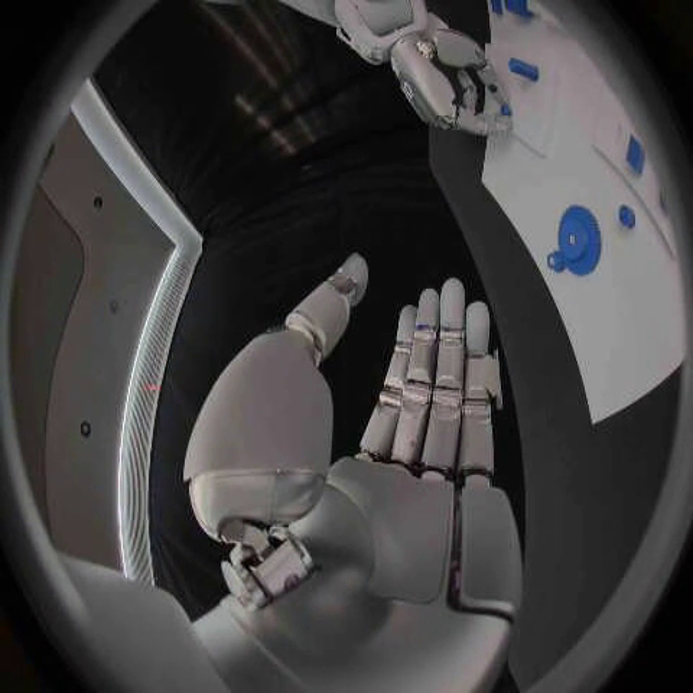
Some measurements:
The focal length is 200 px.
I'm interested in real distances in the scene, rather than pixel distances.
What is the distance between the spot at pixel (x=507, y=394) and the spot at pixel (x=448, y=163), measured point to point?
Answer:
0.50 metres.
So how far away from us is the spot at pixel (x=448, y=163) in this picture?
Answer:
0.42 metres.
How far is the spot at pixel (x=484, y=192) from where the picture was taken?
Answer:
0.29 metres.
From this vantage point, how far off is the spot at pixel (x=462, y=178)?
Answer:
0.36 metres.
